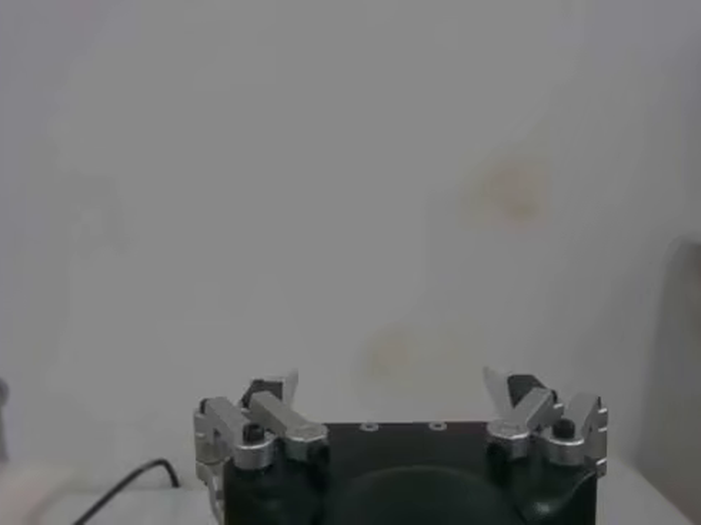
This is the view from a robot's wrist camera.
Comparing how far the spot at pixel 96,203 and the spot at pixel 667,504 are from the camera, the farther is the spot at pixel 96,203.
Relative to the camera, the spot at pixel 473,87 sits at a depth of 514 millimetres.
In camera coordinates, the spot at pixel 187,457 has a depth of 558 millimetres.
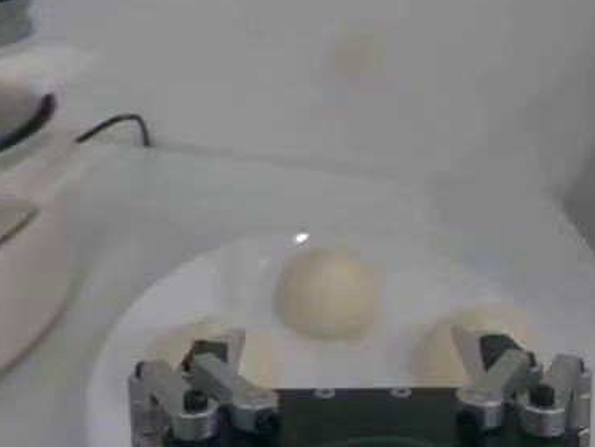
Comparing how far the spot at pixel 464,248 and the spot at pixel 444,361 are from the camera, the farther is the spot at pixel 464,248.
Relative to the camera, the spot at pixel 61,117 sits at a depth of 682 millimetres.
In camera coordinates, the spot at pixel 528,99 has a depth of 601 millimetres.
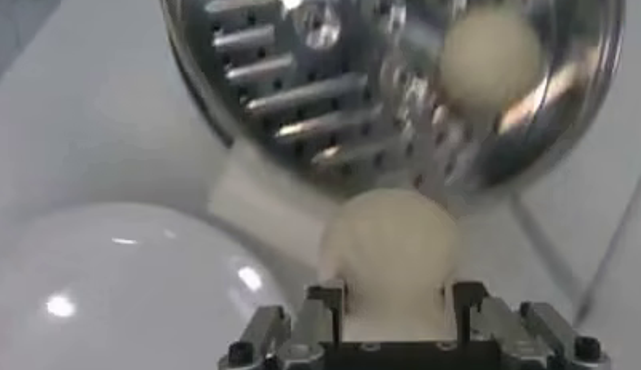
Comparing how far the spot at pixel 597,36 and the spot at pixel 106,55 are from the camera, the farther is the spot at pixel 106,55.
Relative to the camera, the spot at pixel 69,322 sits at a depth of 460 millimetres.
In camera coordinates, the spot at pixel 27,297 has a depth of 452 millimetres.
